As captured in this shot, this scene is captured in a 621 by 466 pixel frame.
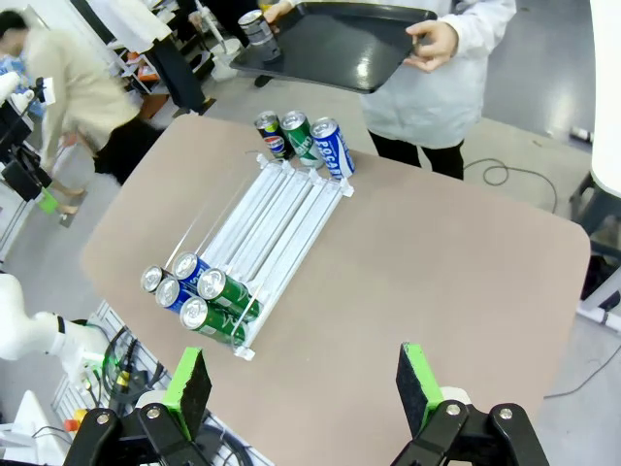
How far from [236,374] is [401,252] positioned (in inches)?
14.34

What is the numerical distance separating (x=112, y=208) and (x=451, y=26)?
102.7 centimetres

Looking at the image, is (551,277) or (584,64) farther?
(584,64)

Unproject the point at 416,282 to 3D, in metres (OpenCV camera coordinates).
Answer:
(0.173, 0.064, 0.563)

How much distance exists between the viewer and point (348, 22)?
0.595 metres

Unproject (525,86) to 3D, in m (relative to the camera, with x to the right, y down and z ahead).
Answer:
(1.286, -0.940, 1.710)

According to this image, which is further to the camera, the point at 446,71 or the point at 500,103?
the point at 500,103

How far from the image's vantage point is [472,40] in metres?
0.495

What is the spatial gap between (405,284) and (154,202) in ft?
2.299

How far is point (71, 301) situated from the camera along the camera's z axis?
2.203m

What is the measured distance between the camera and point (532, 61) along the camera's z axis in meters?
1.773

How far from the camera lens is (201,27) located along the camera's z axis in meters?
2.791

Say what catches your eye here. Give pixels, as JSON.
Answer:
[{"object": "can", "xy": [254, 27]}]

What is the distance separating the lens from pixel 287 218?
707 mm

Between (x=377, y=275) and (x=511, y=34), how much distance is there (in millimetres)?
2450

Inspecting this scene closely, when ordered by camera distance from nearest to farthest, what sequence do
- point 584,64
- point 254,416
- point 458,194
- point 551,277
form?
point 551,277, point 254,416, point 458,194, point 584,64

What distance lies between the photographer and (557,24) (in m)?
1.859

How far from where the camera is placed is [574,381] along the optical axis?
41.62 inches
